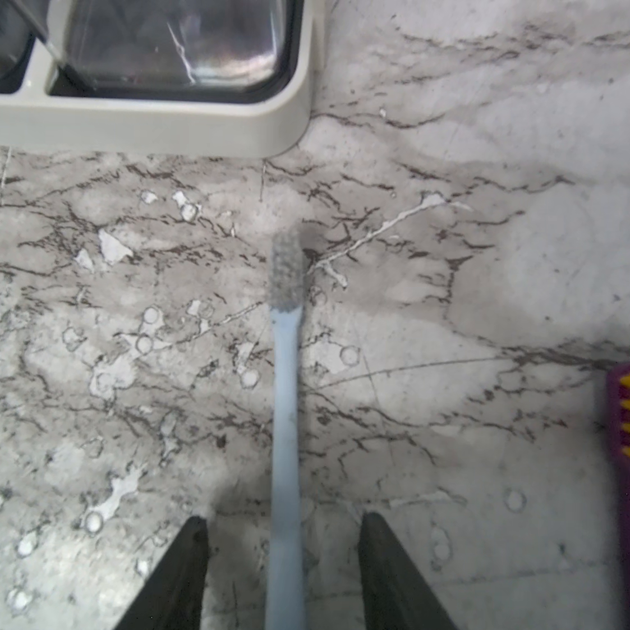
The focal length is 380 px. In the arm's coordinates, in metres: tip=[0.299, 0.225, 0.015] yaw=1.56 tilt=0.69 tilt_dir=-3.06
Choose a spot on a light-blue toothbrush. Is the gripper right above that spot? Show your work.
Light-blue toothbrush: at (287, 627)
Going straight down, the gripper lands at: (285, 541)
Gap right in the picture ≈ 0.000 m
Gap up in the picture ≈ -0.018 m
Picture right, in the arm's axes = (cos(yaw), sin(yaw)) = (cos(1.56), sin(1.56)) = (0.011, 1.000)
Picture up, in the arm's axes = (-sin(yaw), cos(yaw)) = (-1.000, 0.011)
Move = gap right × picture right + gap up × picture up = 0.000 × (0.011, 1.000) + (-0.018) × (-1.000, 0.011) = (0.018, 0.000) m
Goal = tip + move = (0.299, 0.225) + (0.018, 0.000) = (0.317, 0.225) m
Distance to move = √(0.018² + 0.000²) = 0.018 m
Lined up (within 0.02 m)? 0.018 < 0.02, so yes
